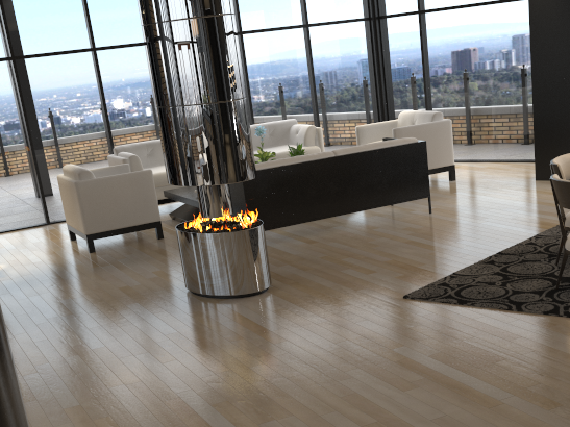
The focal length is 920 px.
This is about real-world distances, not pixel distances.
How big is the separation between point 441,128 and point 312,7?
2979 mm

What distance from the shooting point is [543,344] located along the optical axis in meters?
5.30

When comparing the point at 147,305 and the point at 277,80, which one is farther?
the point at 277,80

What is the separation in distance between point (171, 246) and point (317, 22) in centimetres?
498

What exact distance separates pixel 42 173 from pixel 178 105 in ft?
17.8

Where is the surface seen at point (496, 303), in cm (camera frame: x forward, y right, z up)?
(617, 143, -60)

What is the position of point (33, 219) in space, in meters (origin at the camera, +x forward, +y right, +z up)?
(11.97, -3.18, -0.09)

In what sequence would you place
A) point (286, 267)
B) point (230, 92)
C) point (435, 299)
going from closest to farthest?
point (435, 299)
point (230, 92)
point (286, 267)

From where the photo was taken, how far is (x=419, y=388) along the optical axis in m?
4.86

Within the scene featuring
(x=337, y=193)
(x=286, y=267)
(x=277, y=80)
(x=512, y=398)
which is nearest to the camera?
(x=512, y=398)

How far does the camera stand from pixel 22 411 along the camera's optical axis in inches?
89.3

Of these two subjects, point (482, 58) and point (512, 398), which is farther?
point (482, 58)

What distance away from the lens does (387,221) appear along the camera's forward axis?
9520 mm

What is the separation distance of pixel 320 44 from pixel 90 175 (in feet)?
15.6

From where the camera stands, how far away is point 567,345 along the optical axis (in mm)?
5231

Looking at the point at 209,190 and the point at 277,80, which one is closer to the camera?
the point at 209,190

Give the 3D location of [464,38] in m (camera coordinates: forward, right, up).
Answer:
(12.66, 2.40, 2.31)

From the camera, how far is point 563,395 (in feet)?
14.8

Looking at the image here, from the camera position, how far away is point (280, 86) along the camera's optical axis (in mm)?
13154

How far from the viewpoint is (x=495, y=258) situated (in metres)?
7.36

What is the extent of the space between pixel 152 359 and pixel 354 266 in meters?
2.39

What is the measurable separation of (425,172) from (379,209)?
0.86 m

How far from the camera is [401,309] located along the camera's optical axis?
6355mm
